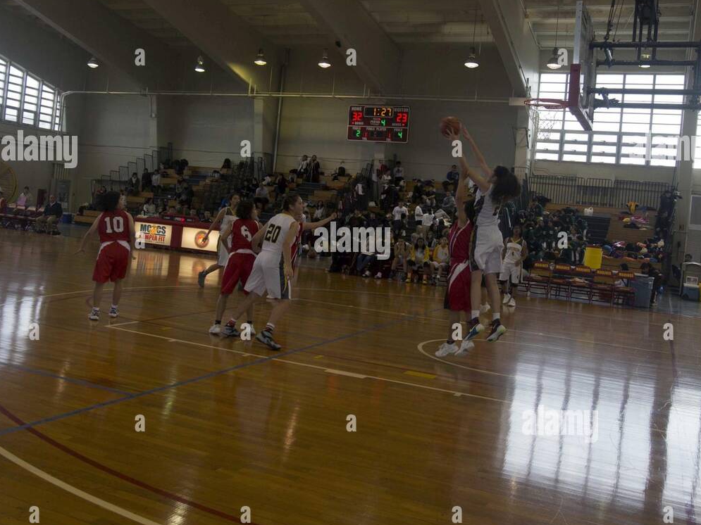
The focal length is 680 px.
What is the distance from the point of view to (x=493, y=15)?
1820cm

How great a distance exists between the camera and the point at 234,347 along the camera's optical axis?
22.4 feet

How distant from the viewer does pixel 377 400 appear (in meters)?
5.27

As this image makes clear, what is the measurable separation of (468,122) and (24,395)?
22626 mm

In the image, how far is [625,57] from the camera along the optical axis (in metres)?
21.7

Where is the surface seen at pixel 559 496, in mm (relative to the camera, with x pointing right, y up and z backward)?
(1077, -1210, -3485)

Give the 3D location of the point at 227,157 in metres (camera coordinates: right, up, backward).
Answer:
(-5.10, 4.35, -28.36)

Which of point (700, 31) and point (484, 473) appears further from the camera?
point (700, 31)

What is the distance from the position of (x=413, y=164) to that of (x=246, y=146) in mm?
6654

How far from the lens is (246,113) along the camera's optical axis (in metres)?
28.4

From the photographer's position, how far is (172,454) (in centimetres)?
366

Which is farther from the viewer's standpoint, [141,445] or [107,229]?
[107,229]

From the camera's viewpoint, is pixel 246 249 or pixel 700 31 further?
pixel 700 31

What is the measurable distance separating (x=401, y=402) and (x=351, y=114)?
2037cm

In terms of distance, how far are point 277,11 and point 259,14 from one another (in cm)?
84

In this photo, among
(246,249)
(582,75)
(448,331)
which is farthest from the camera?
(582,75)

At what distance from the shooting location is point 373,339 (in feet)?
26.6

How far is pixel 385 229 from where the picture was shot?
18140mm

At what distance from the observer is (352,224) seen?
18.1 m

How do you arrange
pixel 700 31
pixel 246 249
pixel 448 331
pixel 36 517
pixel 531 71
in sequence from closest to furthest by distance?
pixel 36 517, pixel 246 249, pixel 448 331, pixel 700 31, pixel 531 71

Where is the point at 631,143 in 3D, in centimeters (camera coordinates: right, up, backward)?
(975, 414, -2359)

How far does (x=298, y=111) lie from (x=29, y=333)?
22139mm

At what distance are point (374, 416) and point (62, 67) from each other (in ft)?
98.3
